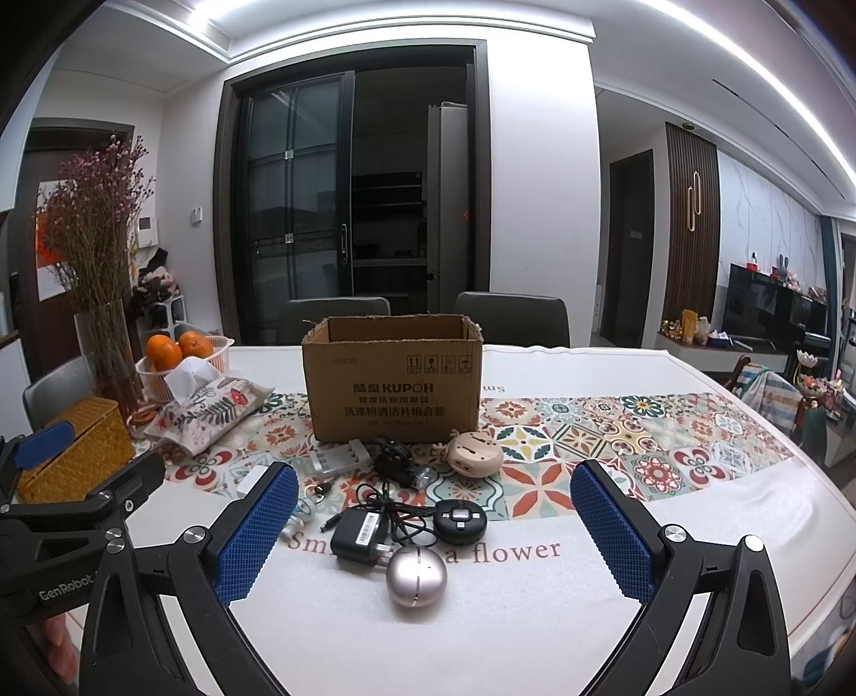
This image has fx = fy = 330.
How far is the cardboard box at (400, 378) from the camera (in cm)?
42.1
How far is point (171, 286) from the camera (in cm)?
152.0
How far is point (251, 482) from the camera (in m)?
0.33
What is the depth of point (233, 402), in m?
0.47
